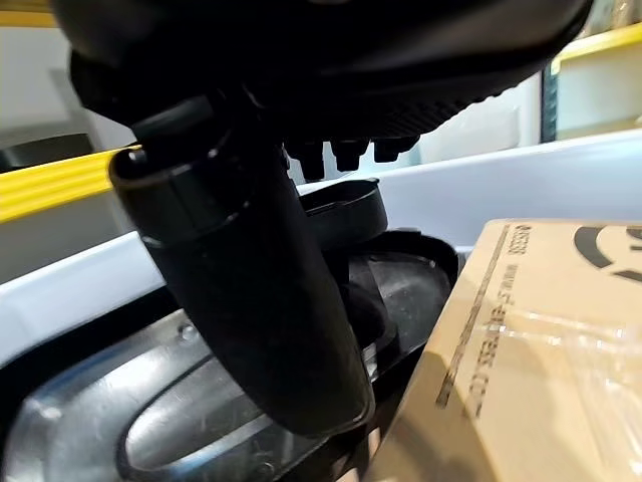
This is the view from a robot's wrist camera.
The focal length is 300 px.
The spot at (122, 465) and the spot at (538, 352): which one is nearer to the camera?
the spot at (538, 352)
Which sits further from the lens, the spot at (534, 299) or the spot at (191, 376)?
the spot at (191, 376)
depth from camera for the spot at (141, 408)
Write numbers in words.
eighteen centimetres
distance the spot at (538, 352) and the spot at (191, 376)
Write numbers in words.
eighteen centimetres
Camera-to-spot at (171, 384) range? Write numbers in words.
eighteen centimetres
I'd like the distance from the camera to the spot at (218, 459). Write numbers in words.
thirteen centimetres
